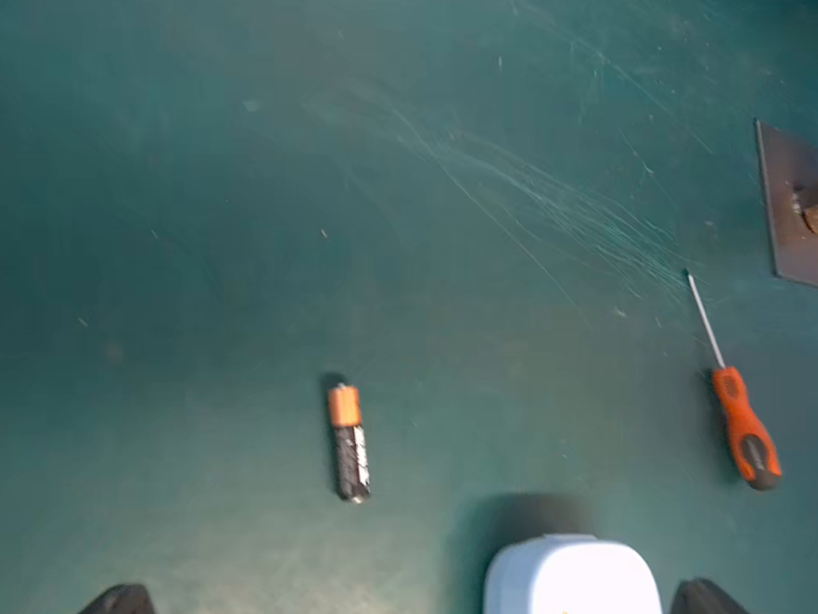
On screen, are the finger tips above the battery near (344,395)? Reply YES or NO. NO.
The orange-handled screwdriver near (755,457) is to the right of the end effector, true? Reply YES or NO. YES.
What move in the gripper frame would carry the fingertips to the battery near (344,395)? The fingertips will meet the battery near (344,395) after a gripper-frame move of 1.3 in to the left, 2.5 in down and 5.3 in forward.
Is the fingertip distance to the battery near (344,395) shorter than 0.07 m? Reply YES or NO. NO.
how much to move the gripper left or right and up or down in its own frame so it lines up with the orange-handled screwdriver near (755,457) Shift 9.3 in to the right and 7.0 in down.
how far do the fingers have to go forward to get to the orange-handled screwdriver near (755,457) The orange-handled screwdriver near (755,457) is 8.5 in ahead.
